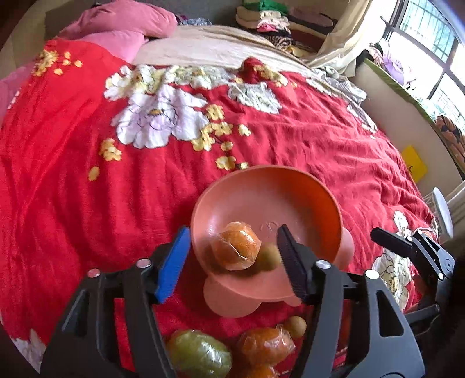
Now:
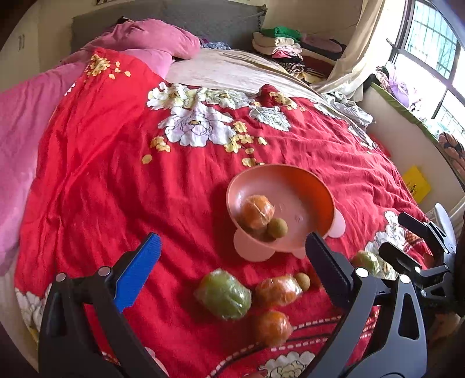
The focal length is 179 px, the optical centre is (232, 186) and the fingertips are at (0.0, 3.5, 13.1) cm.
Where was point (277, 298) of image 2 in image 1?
[263, 364]
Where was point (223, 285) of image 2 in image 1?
[193, 354]
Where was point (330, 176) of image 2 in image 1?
[334, 175]
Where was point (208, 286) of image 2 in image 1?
[175, 353]
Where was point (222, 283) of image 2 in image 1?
[192, 352]
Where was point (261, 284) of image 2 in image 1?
[243, 344]
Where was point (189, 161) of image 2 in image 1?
[144, 170]
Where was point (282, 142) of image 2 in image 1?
[271, 129]
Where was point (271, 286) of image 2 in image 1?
[255, 350]
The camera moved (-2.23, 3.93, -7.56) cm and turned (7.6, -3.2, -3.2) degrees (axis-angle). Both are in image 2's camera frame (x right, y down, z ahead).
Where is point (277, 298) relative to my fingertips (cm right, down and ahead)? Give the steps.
In image 1: (263, 364)
Lens distortion: too large to triangulate
Depth by eye ~ 14.0 cm
Right of the camera ~ 4.2 cm
Down from the camera ~ 10.5 cm
Offset = (right, down, depth) - fingertips = (4.2, 10.5, 14.0) - (0.0, 3.5, 13.1) = (4.2, 7.0, 0.9) cm
Is that point where the fingertips would close? no
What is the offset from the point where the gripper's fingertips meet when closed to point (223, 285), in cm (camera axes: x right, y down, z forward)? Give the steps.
In image 1: (193, 354)
Lens distortion: too large to triangulate
Depth by eye ~ 14.4 cm
Right of the camera ~ -0.8 cm
Down from the camera ~ 9.0 cm
Offset = (right, down, depth) - fingertips = (-0.8, 9.0, 14.4) - (0.0, 3.5, 13.1) = (-0.8, 5.5, 1.3) cm
Is that point where the fingertips would close? no
